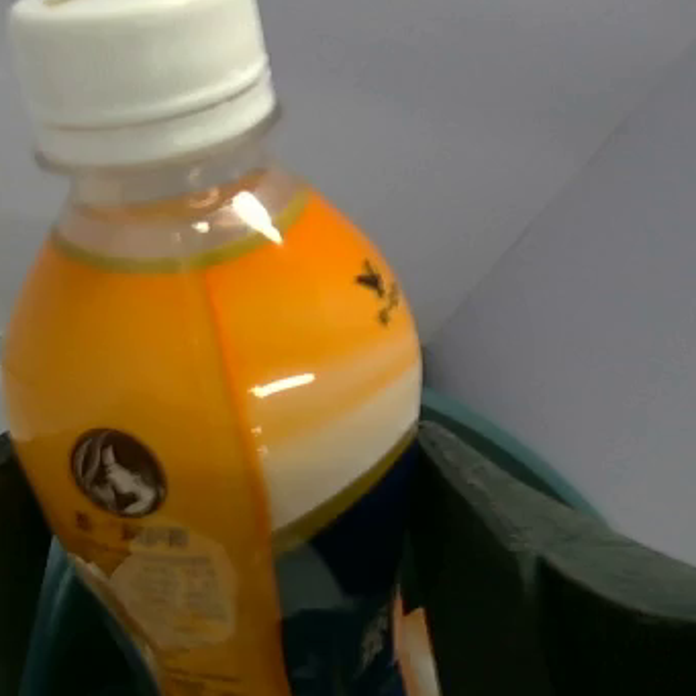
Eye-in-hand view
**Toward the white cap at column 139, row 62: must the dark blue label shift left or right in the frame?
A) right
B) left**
B

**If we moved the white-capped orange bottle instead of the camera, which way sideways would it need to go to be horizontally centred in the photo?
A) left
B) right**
B

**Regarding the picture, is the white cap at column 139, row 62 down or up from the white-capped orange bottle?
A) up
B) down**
A

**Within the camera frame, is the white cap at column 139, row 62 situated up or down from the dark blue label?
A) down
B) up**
B

